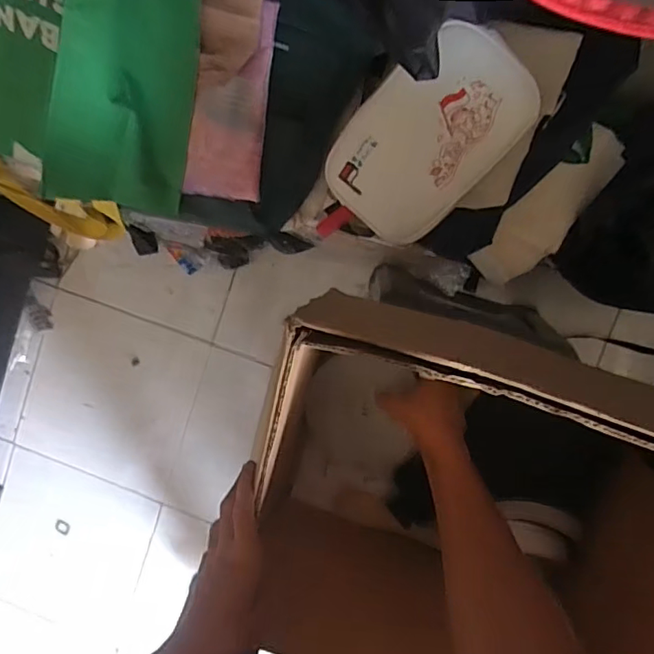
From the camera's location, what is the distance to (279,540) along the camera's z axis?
698 mm

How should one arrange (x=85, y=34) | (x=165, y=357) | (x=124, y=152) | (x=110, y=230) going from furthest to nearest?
1. (x=165, y=357)
2. (x=110, y=230)
3. (x=124, y=152)
4. (x=85, y=34)

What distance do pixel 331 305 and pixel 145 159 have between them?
268mm

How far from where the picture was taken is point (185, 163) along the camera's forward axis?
2.009 feet

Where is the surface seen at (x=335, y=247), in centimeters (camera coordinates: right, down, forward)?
(1.8, -16.5, 112.2)

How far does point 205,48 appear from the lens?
52.8 centimetres

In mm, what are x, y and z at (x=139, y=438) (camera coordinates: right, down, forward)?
(-455, 272, 1314)

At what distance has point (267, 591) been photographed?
2.221 ft

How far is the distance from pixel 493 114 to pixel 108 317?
1.003m

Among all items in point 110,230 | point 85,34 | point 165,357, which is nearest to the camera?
point 85,34

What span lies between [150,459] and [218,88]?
3.253ft

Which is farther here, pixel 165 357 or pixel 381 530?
pixel 165 357

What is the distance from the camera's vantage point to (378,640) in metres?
0.644

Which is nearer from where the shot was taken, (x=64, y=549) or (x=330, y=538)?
(x=330, y=538)

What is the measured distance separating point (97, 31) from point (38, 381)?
41.32 inches

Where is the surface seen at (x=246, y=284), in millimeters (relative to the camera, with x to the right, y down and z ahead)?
(-178, -95, 1199)

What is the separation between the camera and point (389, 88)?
0.599 meters

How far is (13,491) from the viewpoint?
1.343m

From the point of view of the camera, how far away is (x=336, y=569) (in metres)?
0.685

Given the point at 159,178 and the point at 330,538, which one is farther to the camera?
the point at 330,538

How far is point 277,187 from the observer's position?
26.87 inches

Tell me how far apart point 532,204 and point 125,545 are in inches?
47.72

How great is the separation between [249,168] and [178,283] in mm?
686
